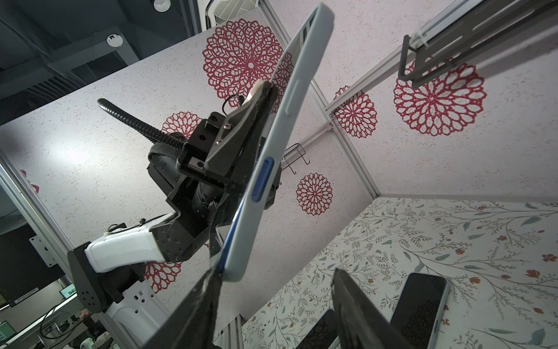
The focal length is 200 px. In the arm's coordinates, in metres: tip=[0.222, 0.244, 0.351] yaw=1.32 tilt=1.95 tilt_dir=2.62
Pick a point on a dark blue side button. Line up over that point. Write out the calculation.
Dark blue side button: at (268, 163)
Going straight down, the gripper lands at: (275, 281)
Offset right in the picture ≈ 0.026 m (as if seen from straight overhead; perspective puts the point's pixel left of the landing spot)
Offset up in the picture ≈ -0.001 m
Picture right, in the arm's axes = (cos(yaw), sin(yaw)) = (cos(1.32), sin(1.32)) = (0.248, 0.969)
Picture up, in the arm's axes = (-sin(yaw), cos(yaw)) = (-0.969, 0.248)
Move = offset right · picture right + offset up · picture up = 0.026 · (0.248, 0.969) + (-0.001) · (-0.969, 0.248) = (0.007, 0.025) m
Goal = tip + move = (0.222, 0.244) + (0.007, 0.025) = (0.229, 0.269) m
Length of the move = √(0.007² + 0.025²) = 0.026 m
Lined up to begin with (within 0.02 m)? 0.026 ≥ 0.02, so no
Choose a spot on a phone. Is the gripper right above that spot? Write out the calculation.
Phone: at (419, 309)
Going straight down, the gripper lands at: (275, 281)
Offset right in the picture ≈ 0.118 m
Offset up in the picture ≈ 0.265 m (as if seen from straight overhead; perspective puts the point's pixel below the landing spot)
Picture right, in the arm's axes = (cos(yaw), sin(yaw)) = (cos(1.32), sin(1.32)) = (0.248, 0.969)
Picture up, in the arm's axes = (-sin(yaw), cos(yaw)) = (-0.969, 0.248)
Move = offset right · picture right + offset up · picture up = 0.118 · (0.248, 0.969) + 0.265 · (-0.969, 0.248) = (-0.228, 0.180) m
Goal = tip + move = (0.222, 0.244) + (-0.228, 0.180) = (-0.006, 0.424) m
Length of the move = √((-0.228)² + 0.180²) = 0.290 m
Lined up (within 0.02 m)? 0.290 ≥ 0.02, so no
